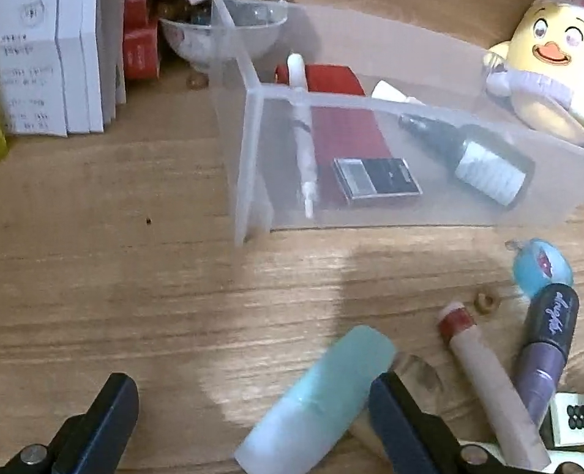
### How far into the scene is the mint tube at (316, 399), counting from the camera? (Unit: mm) Leave out the unit.
115

### How far is the red packet at (344, 125) from me, looking through this camera? (Unit: mm) Leave out the unit.
136

### What distance separates the dark bottle at (468, 155) from the camera? (Unit: mm) Leave out the unit.
164

### Give me the direct distance from point (360, 254) to the purple tube at (548, 338). (Unit: mm) Leave out the unit.
102

### Need depth of the beige tube at (488, 381) from the camera. (Unit: mm) Leave out the unit.
125

### Which lies at the greater depth: point (499, 159) or the purple tube at (548, 338)?
point (499, 159)

### Does the round blue compact at (541, 265) fall at a range of less than 370 mm from the camera?
yes

### Determine whether point (104, 273) is positioned at a distance of less than 100 mm from the camera.
no

